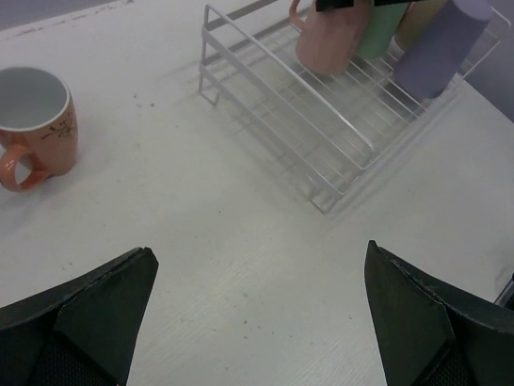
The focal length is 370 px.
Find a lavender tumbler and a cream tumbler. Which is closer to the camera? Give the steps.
Lavender tumbler: at (443, 45), depth: about 49.7 cm
Cream tumbler: at (425, 16), depth: about 55.9 cm
Compare the depths: 49.7 < 55.9
Answer: lavender tumbler
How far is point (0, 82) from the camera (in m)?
0.349
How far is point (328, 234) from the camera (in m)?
0.471
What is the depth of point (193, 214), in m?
0.438
